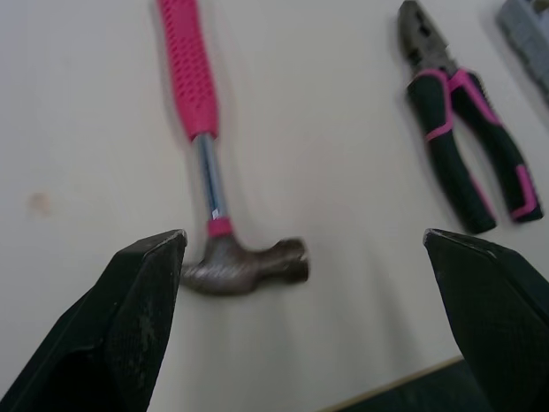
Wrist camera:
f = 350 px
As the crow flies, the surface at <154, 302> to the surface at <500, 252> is 7 cm.
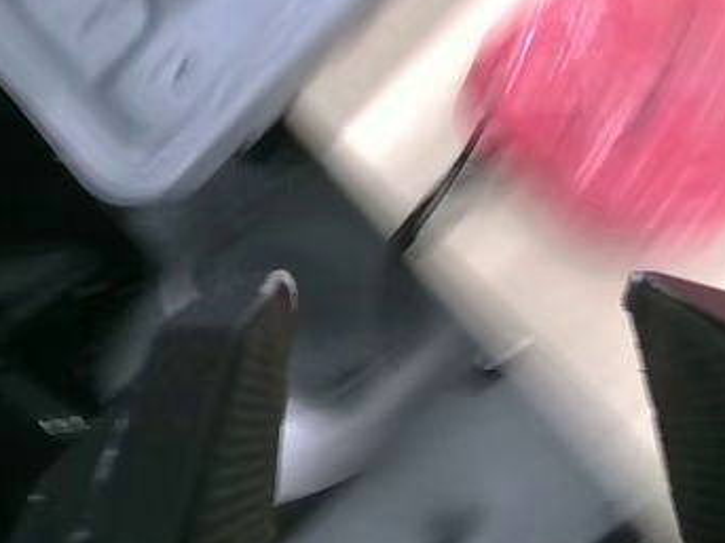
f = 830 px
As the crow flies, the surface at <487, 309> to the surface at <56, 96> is 10 cm.
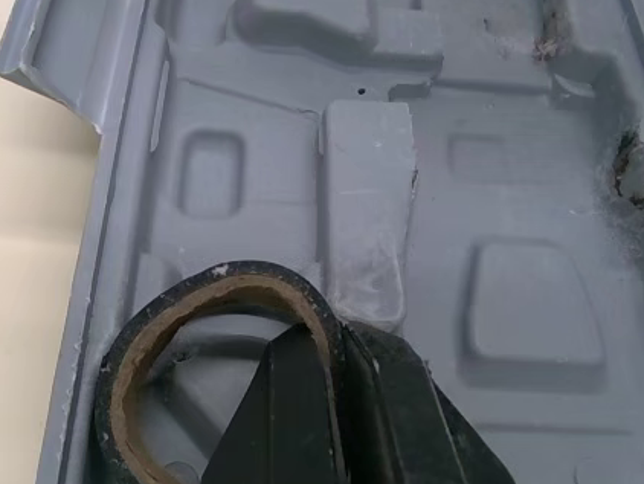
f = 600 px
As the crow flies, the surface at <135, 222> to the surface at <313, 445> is 6 cm.
